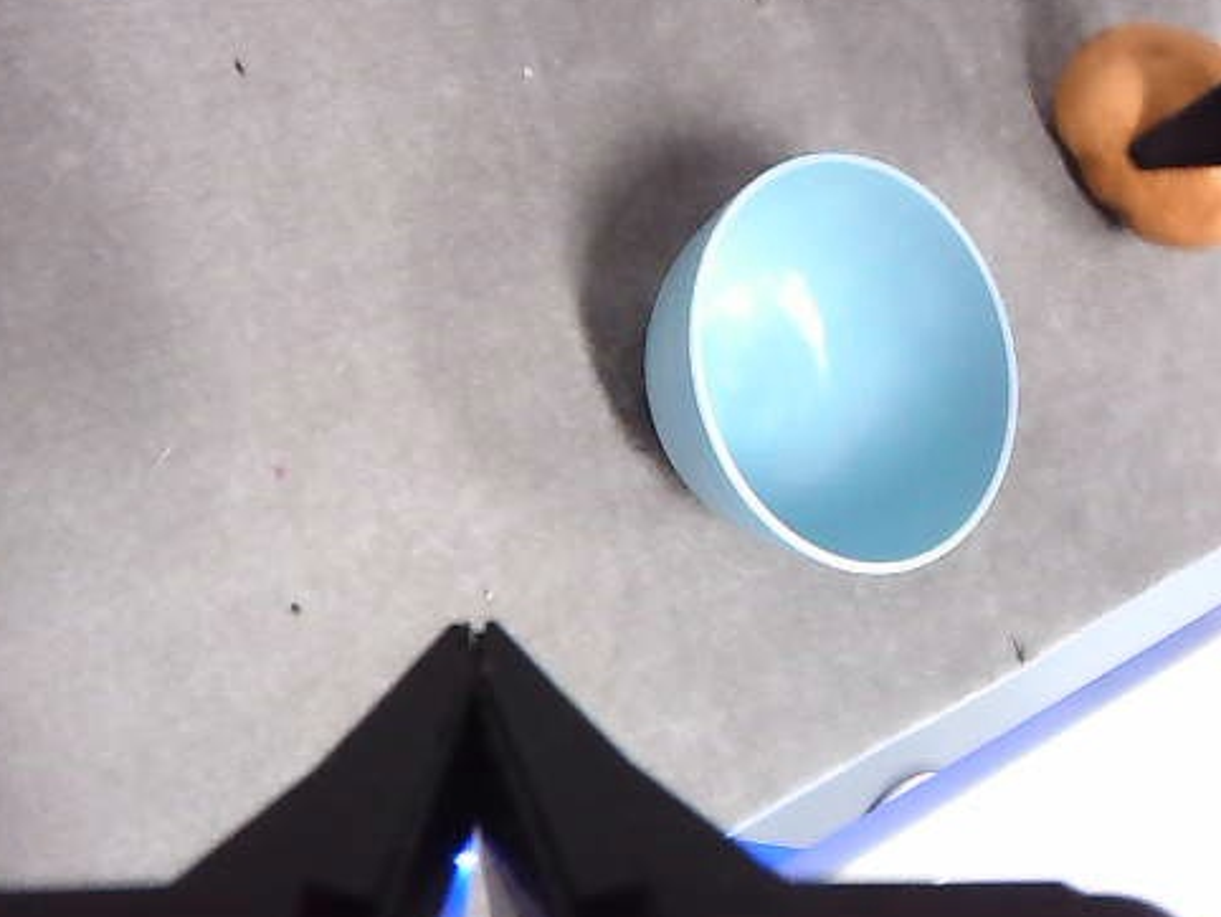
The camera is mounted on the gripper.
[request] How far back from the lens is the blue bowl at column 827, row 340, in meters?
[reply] approx. 0.387 meters
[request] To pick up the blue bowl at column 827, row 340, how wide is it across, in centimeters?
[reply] approx. 11.7 centimeters
